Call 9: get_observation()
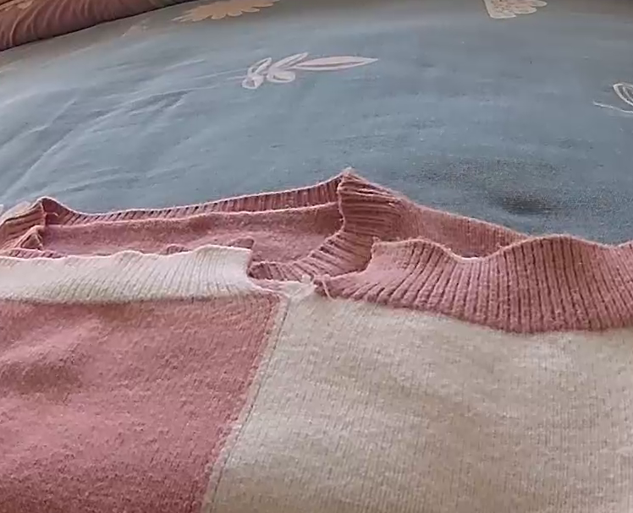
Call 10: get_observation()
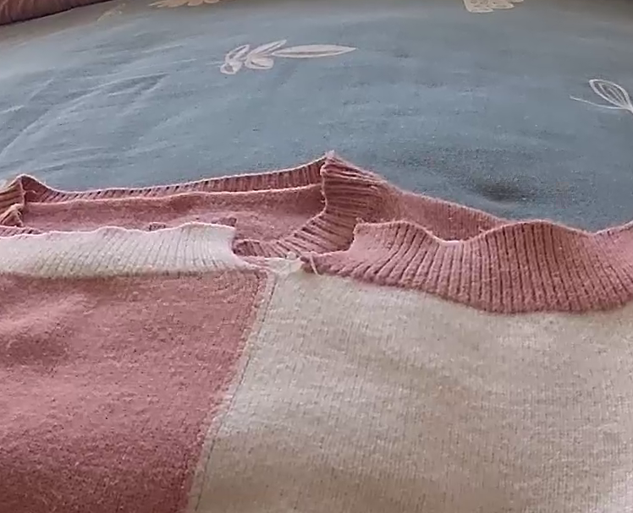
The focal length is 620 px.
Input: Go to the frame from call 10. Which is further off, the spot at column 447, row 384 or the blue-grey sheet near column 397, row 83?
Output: blue-grey sheet near column 397, row 83
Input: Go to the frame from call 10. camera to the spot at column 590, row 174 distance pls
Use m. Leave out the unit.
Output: 0.304
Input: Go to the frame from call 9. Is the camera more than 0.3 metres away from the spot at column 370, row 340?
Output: no
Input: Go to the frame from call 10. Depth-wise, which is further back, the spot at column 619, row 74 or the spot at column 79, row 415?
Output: spot at column 619, row 74
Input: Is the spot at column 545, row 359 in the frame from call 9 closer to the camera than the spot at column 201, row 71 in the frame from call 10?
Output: yes
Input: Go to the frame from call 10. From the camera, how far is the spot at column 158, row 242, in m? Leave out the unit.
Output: 0.245
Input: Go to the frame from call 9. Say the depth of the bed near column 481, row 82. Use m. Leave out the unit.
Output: 0.437
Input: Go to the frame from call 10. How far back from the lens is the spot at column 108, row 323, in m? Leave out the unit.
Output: 0.210
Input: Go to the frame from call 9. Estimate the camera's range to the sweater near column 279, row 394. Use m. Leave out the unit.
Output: 0.176
